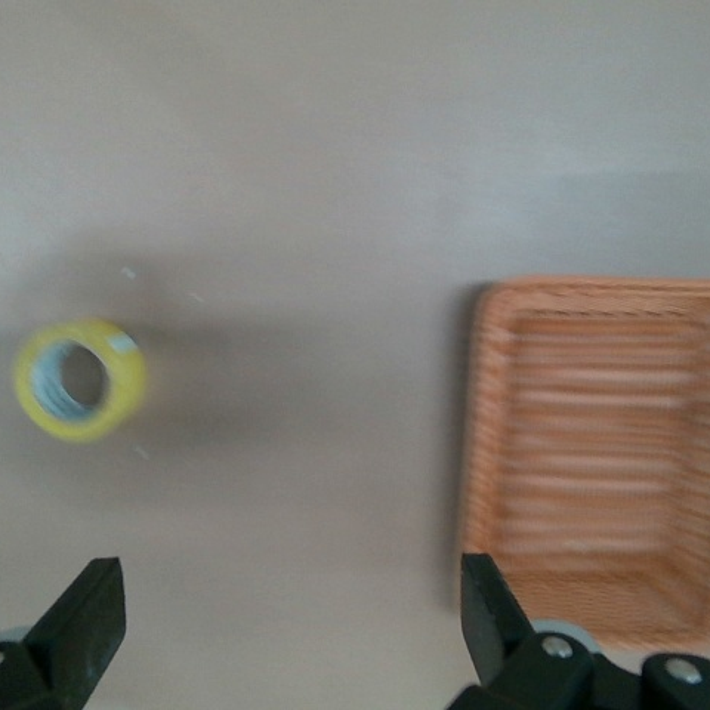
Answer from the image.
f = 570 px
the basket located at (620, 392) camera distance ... 21.2 in.
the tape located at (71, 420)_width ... 4.5 in.
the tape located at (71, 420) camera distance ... 21.1 in.
